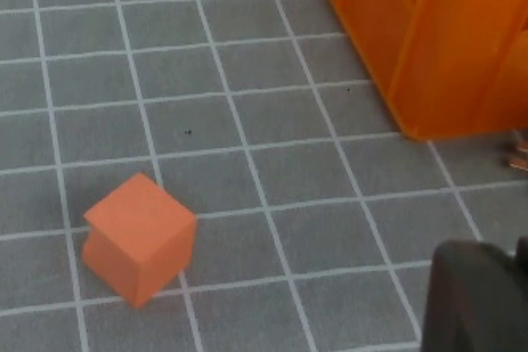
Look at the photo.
Query: Measuring x from the photo's centre, increasing to the right, is the orange cutlery holder at pixel (472, 46)'s horizontal error positive or negative?
Result: Positive.
Query: Which thirds line would the small orange cube at pixel (139, 246) have to cross the centre of the frame to reach: right or left?
Result: Right.
Query: For someone behind the camera facing the same way, is the small orange cube at pixel (139, 246) on their left-hand side?
Result: Yes.
